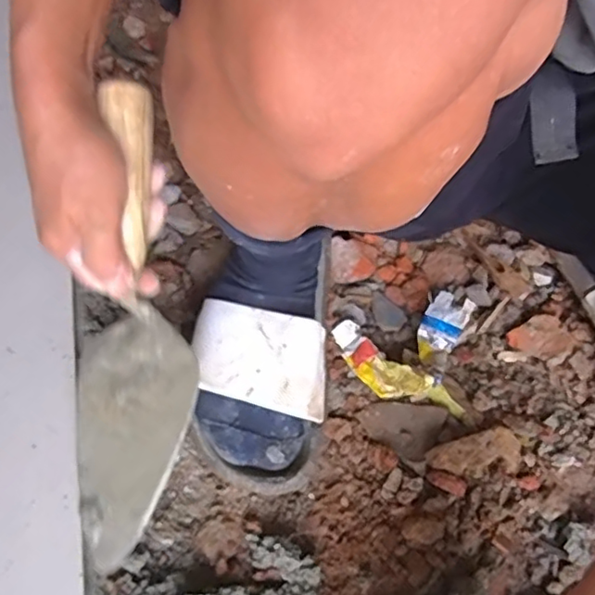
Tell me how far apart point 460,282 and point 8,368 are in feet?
1.31

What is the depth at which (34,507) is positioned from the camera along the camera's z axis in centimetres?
41.1

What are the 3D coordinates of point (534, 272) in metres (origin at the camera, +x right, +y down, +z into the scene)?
(0.233, -0.025, 0.604)

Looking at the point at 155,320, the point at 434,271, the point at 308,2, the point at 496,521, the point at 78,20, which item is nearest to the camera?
the point at 308,2

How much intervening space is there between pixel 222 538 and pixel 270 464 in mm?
63

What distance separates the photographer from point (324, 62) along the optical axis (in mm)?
162

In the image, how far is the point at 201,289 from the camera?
569 millimetres

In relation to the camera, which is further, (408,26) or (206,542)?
(206,542)

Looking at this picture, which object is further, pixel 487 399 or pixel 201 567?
pixel 487 399

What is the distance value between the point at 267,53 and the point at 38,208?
0.770ft

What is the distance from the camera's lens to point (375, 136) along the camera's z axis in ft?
0.60

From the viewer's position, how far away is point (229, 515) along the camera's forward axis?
458 mm

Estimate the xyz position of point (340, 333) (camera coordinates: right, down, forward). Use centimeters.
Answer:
(3.8, 3.2, 54.2)

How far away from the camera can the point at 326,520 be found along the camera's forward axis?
1.507 feet

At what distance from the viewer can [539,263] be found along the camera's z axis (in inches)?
23.86

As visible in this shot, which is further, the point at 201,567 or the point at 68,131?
the point at 201,567

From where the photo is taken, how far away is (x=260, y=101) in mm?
174

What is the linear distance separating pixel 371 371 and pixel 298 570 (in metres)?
0.17

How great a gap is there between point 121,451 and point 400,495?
20.8cm

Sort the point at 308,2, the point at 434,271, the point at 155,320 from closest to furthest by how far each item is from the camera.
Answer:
the point at 308,2 → the point at 155,320 → the point at 434,271

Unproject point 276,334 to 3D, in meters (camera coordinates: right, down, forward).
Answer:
(-0.016, 0.027, 0.457)

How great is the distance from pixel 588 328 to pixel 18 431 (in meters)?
0.48

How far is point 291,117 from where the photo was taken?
0.571ft
